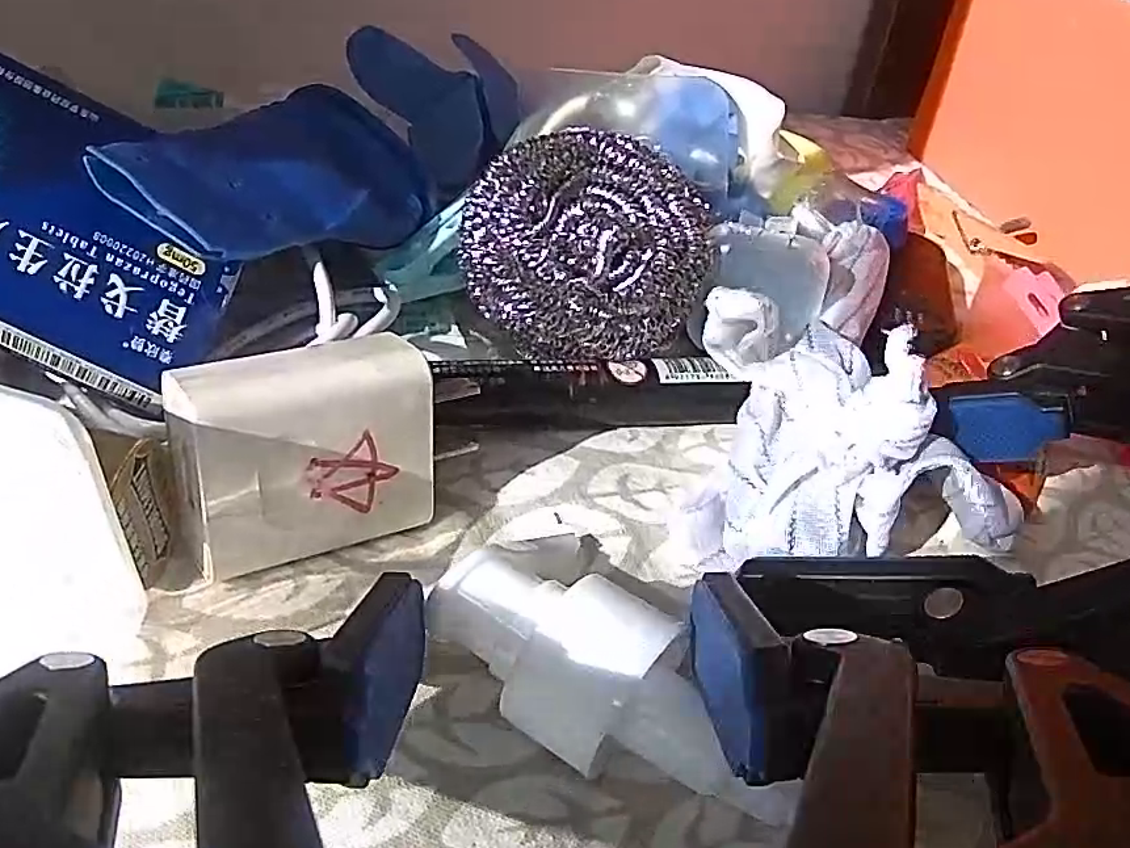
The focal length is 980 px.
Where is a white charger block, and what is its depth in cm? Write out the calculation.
Pixel: (303, 452)
Opposite edges: (290, 351), (325, 550)
Apparent size = √((325 − 290)² + (550 − 351)²) = 202 px
True size ≈ 3.5 cm
Depth = focal length × true size / apparent size = 980 × 3.5 / 202 = 17.0 cm
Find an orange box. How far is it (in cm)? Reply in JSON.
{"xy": [1075, 114], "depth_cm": 29.3}
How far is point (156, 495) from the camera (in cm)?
15.6
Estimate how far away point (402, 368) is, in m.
0.165
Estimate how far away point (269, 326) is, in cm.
19.5
